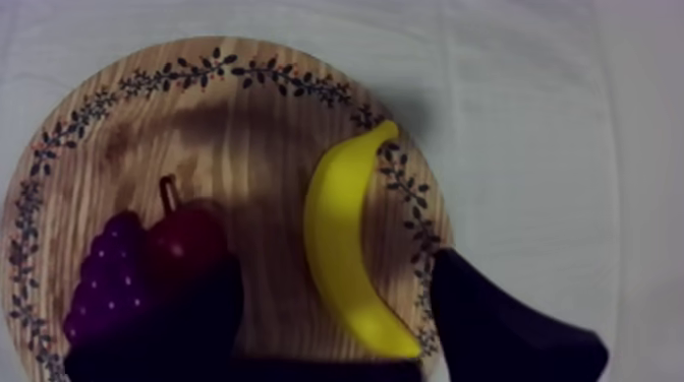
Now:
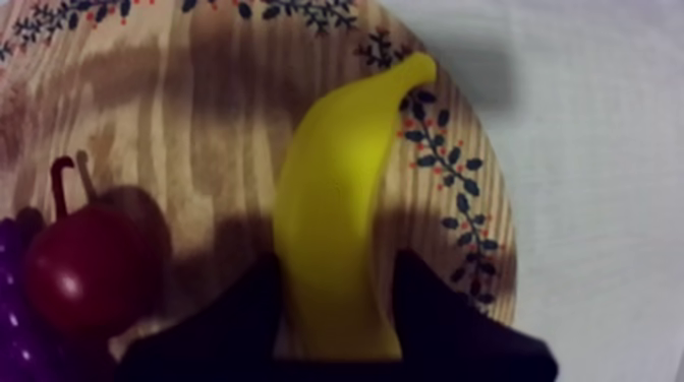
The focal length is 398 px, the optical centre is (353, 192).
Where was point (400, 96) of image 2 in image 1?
[377, 147]
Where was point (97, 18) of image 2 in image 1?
[184, 86]
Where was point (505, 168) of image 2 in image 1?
[446, 191]
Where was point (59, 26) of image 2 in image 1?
[155, 88]
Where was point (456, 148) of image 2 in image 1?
[412, 178]
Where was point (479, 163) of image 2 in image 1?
[427, 187]
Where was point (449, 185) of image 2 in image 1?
[407, 201]
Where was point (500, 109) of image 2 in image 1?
[442, 153]
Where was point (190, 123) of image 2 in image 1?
[248, 159]
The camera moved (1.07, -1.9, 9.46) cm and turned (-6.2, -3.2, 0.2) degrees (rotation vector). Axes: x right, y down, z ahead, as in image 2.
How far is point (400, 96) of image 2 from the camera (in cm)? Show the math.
Same point in image 1: (377, 147)
Lens distortion: small
Without the rotation = (377, 147) rotated by (6.2, 3.2, -0.2) degrees = (400, 102)
Disparity in y = 102 - 96 = 6 px, too small to triangulate
Depth ≈ 13.3 cm
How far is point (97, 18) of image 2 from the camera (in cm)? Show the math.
Same point in image 1: (184, 86)
Lens distortion: too large to triangulate
Depth ≈ 12.4 cm
